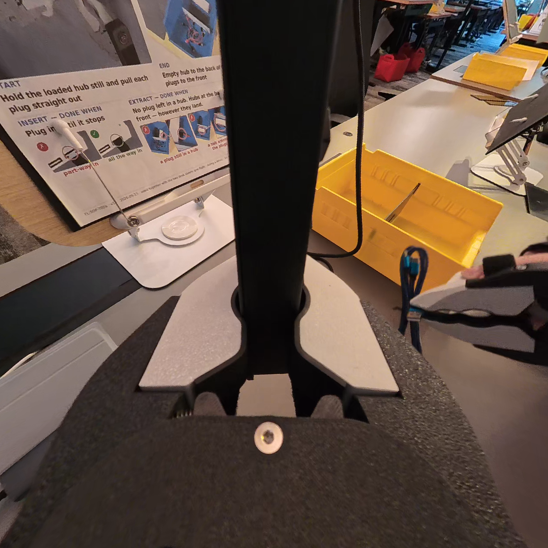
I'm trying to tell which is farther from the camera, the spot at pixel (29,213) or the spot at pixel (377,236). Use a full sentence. Of the spot at pixel (29,213) and the spot at pixel (377,236), the one sitting further away is the spot at pixel (377,236).
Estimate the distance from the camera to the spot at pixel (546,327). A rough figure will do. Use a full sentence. Measured from the camera, the spot at pixel (546,327) is 8 inches away.
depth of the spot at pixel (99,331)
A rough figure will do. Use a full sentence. The picture puts the spot at pixel (99,331) at a depth of 9 inches.
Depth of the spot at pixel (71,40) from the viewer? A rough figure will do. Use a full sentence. The picture puts the spot at pixel (71,40) at a depth of 7 inches.
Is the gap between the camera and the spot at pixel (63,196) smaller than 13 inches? yes
